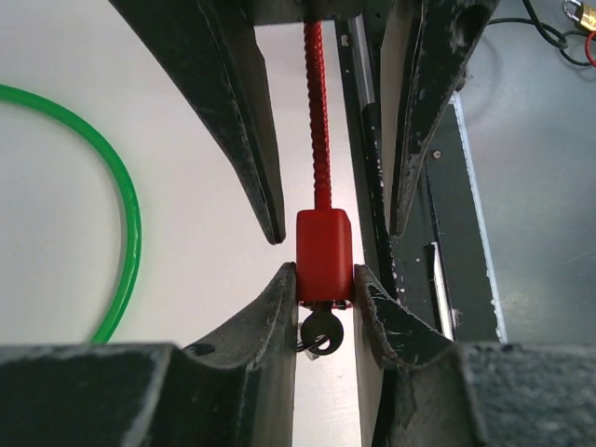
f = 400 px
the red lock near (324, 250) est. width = 1.8 cm
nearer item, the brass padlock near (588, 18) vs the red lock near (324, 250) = the red lock
